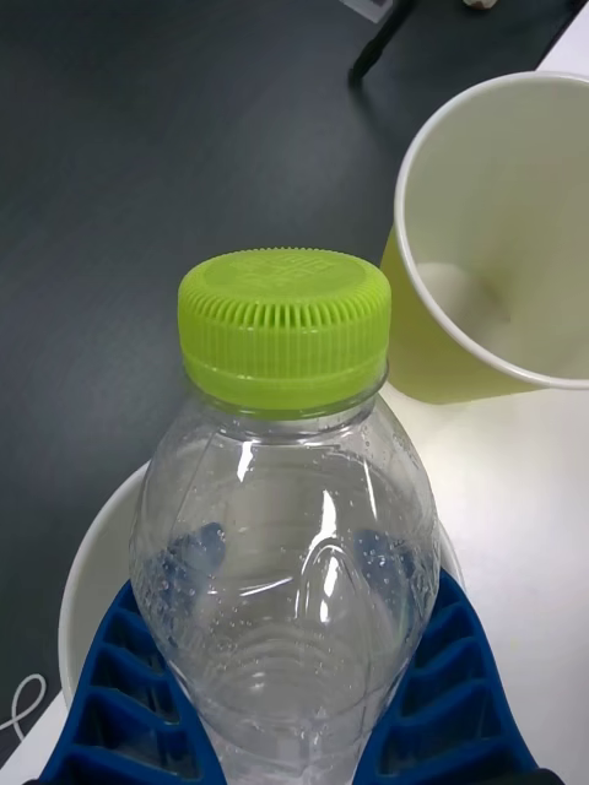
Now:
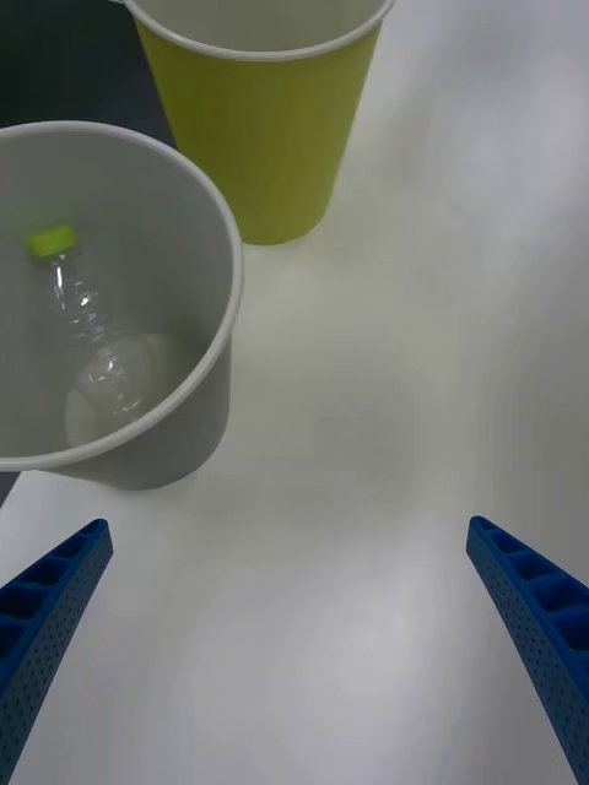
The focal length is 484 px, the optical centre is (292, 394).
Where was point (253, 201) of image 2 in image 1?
[437, 391]
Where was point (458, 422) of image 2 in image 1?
[563, 654]
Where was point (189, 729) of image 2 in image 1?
out of view
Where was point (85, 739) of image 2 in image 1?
out of view
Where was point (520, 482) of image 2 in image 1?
out of view
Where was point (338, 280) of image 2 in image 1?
[488, 463]
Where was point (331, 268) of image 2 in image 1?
[485, 447]
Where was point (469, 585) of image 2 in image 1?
out of view
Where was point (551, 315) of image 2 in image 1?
out of view
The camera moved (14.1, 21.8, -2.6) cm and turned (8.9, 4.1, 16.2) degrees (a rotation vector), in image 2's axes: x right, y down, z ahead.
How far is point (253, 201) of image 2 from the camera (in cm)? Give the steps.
Match in image 1: (437, 391)
Lens distortion: small
Corrected for the turn = (437, 391) rotated by (-8.9, -4.1, -16.2) degrees = (405, 430)
Shift in y = 430 - 201 = 229 px
Pixels from centre = 430 - 394 = 36 px
Depth = (focal length * move down - pixels from centre * move ahead) / shift = (484 * 21.8 - 36 * (-2.6)) / 229 = (10551.2 - (-93.6)) / 229 = 10644.8 / 229 = 46.5 cm
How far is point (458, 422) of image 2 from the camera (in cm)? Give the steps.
Match in image 1: (563, 654)
Lens distortion: small
Corrected for the turn = (563, 654) rotated by (-8.9, -4.1, -16.2) degrees = (614, 656)
Shift in y = 656 - 422 = 234 px
Pixels from centre = 656 - 394 = 262 px
Depth = (focal length * move down - pixels from centre * move ahead) / shift = (484 * 21.8 - 262 * (-2.6)) / 234 = (10551.2 - (-681.2)) / 234 = 11232.4 / 234 = 48.0 cm
